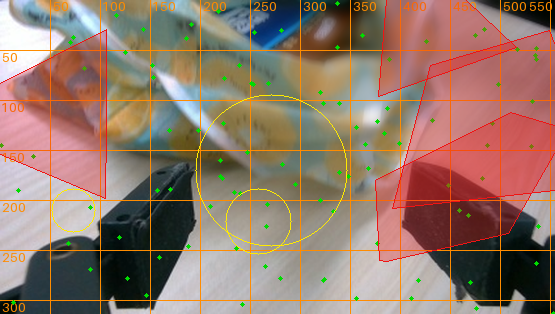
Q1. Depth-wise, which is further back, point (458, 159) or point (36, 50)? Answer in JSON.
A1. {"value": "point (36, 50)"}

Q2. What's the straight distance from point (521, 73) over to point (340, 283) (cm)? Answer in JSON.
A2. {"value_cm": 33.9}

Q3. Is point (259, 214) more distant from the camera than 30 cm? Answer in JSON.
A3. {"value": false}

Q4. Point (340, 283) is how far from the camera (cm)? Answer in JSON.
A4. {"value_cm": 16.6}

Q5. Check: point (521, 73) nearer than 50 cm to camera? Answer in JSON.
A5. {"value": true}

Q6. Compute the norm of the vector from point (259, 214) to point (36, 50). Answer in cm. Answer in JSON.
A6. {"value_cm": 27.8}

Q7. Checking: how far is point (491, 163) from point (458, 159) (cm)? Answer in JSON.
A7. {"value_cm": 2.7}

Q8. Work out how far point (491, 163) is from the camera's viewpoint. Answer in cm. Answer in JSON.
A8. {"value_cm": 23.4}

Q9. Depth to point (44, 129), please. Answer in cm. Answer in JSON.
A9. {"value_cm": 21.5}

